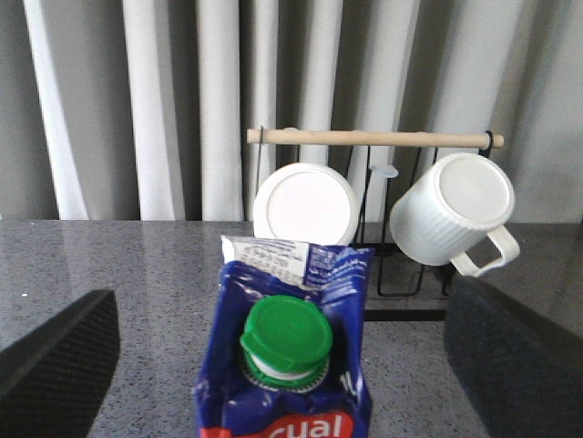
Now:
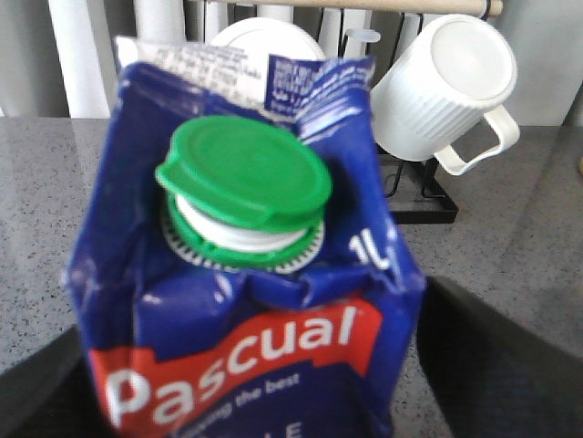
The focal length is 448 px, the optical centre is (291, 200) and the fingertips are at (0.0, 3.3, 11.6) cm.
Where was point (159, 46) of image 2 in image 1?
[245, 241]
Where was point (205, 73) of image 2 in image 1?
[270, 260]
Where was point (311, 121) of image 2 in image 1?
[330, 292]
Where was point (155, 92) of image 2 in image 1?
[241, 279]
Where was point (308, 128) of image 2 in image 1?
[328, 296]
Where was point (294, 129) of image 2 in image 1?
[320, 294]
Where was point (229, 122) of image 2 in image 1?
[280, 302]
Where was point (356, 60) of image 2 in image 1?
[360, 253]
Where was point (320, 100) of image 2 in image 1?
[336, 278]
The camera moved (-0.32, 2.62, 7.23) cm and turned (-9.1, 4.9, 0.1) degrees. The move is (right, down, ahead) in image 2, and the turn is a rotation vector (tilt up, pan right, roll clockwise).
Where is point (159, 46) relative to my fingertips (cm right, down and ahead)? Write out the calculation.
In image 1: (245, 241)
Lens distortion: small
Without the rotation = (245, 241) rotated by (9.1, -4.9, -0.1) degrees = (206, 170)
Parallax in y = 170 − 46 = 124 px
Pixels from centre = 170 − 200 = -30 px
Depth = (focal length × move down − pixels from centre × move ahead) / parallax = (448 × 2.62 − (-30) × 7.23) / 124 = (1173.76 − (-216.9)) / 124 = 1390.66 / 124 = 11.2 cm
Right of the camera = (x − centre x) × depth / focal length = (159 − 291) × 11.2 / 448 = -3.3 cm
Down from the camera = (y − centre y) × depth / focal length = (46 − 200) × 11.2 / 448 = -3.9 cm
From the fingertips = (right, down, depth) − fingertips = (-3.3, -3.9, 11.2) − (0.0, 3.3, 11.6) = (-3.3, -7.2, -0.4) cm
If I closed now, would that point be between the fingertips? no
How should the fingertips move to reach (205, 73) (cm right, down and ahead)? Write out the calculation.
In image 1: (270, 260)
Lens distortion: small
Without the rotation = (270, 260) rotated by (9.1, -4.9, -0.1) degrees = (232, 189)
Parallax in y = 189 − 73 = 116 px
Pixels from centre = 189 − 200 = -11 px
Depth = (focal length × move down − pixels from centre × move ahead) / parallax = (448 × 2.62 − (-11) × 7.23) / 116 = (1173.76 − (-79.53)) / 116 = 1253.29 / 116 = 10.8 cm
Right of the camera = (x − centre x) × depth / focal length = (205 − 291) × 10.8 / 448 = -2.1 cm
Down from the camera = (y − centre y) × depth / focal length = (73 − 200) × 10.8 / 448 = -3.1 cm
From the fingertips = (right, down, depth) − fingertips = (-2.1, -3.1, 10.8) − (0.0, 3.3, 11.6) = (-2.1, -6.4, -0.8) cm
If I closed now, would that point be between the fingertips? no
